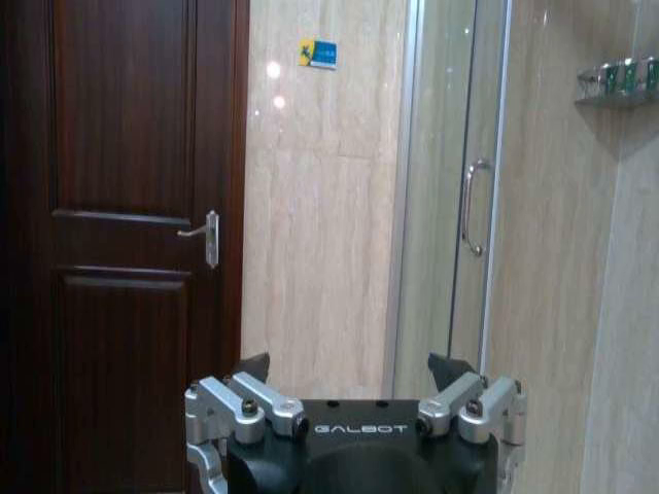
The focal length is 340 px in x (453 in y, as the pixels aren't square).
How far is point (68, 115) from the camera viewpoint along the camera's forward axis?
1101 mm

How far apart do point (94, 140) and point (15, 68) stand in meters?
0.267

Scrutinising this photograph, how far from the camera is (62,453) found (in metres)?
1.187

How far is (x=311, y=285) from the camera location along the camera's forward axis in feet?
3.854

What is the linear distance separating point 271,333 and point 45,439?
850 millimetres

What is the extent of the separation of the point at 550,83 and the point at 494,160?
0.780m

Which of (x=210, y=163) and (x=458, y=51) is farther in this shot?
(x=210, y=163)

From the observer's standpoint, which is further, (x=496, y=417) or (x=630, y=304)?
(x=630, y=304)

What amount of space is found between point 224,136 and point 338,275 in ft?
1.793

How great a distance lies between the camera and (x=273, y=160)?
1120 mm

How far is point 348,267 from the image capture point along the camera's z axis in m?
1.193

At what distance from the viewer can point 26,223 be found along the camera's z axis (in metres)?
1.101

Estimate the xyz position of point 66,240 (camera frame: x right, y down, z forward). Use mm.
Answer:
(-910, -32, 1126)

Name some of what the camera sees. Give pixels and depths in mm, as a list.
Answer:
- shower door handle (465,212): 786 mm

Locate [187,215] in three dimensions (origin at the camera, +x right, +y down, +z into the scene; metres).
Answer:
(-0.519, -0.100, 1.184)

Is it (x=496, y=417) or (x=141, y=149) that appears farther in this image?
(x=141, y=149)

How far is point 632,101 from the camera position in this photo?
122.9 centimetres

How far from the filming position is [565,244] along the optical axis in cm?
134.3
